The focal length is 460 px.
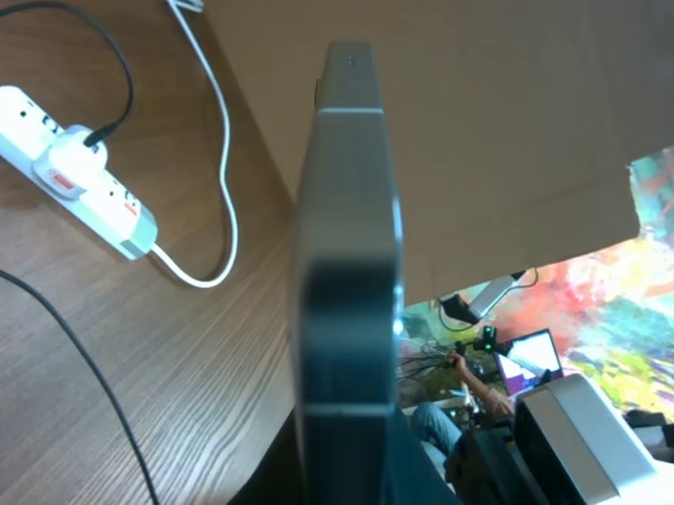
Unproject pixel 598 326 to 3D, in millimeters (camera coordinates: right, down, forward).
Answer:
(1452, 409, 2465)

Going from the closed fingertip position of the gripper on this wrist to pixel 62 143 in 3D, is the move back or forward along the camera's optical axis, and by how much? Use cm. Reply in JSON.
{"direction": "forward", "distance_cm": 32.8}

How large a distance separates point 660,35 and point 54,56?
0.932 meters

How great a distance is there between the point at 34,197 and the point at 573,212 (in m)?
0.902

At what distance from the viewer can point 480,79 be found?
845 millimetres

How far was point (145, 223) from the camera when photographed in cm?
53.4

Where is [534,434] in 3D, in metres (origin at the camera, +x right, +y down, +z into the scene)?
(0.066, 0.061, 0.149)

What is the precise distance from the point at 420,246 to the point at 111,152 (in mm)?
641

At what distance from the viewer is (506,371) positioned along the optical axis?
2387 millimetres

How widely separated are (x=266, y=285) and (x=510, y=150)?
539 millimetres

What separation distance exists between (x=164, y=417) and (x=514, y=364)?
225.1cm

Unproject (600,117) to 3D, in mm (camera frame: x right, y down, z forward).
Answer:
(494, -254, 834)

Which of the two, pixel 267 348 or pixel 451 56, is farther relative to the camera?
pixel 451 56

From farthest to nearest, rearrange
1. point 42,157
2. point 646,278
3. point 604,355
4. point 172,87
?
1. point 604,355
2. point 646,278
3. point 172,87
4. point 42,157

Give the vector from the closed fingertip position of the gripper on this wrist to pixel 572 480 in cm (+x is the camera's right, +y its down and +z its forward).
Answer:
(6.5, 3.1, 3.1)

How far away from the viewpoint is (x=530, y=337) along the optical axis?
2399 mm

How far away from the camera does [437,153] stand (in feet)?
2.996

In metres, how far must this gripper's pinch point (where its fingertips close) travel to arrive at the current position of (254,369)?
0.619

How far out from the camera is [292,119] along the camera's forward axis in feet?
3.104

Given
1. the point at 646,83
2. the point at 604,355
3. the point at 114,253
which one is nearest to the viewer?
the point at 114,253

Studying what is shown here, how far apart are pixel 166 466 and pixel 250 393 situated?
0.601 ft

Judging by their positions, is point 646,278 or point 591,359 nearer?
point 646,278

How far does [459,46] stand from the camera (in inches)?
32.70

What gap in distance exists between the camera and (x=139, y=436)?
0.466 m

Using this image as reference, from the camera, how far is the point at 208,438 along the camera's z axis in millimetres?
554

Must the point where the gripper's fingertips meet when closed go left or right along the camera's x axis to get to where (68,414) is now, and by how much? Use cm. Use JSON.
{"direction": "left", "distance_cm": 24.0}

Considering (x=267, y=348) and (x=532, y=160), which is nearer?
(x=267, y=348)
